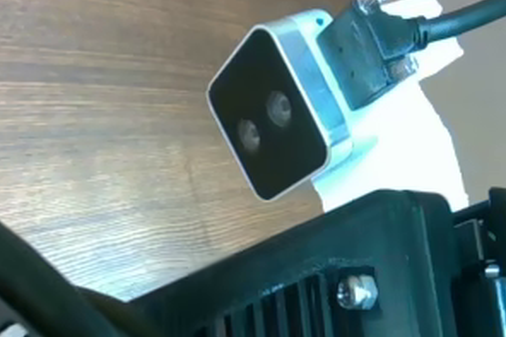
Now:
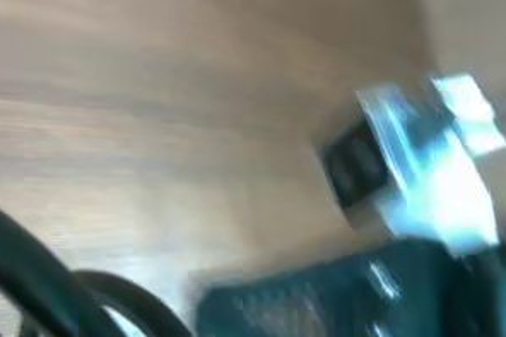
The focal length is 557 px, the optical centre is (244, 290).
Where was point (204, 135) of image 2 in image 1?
[130, 98]
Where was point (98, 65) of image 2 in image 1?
[4, 33]
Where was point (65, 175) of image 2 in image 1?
out of view
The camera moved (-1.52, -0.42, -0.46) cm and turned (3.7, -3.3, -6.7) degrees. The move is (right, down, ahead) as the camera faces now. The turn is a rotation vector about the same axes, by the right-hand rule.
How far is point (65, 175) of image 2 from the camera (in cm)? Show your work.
In image 1: out of view, so can't triangulate
Depth by eye ≈ 35.4 cm
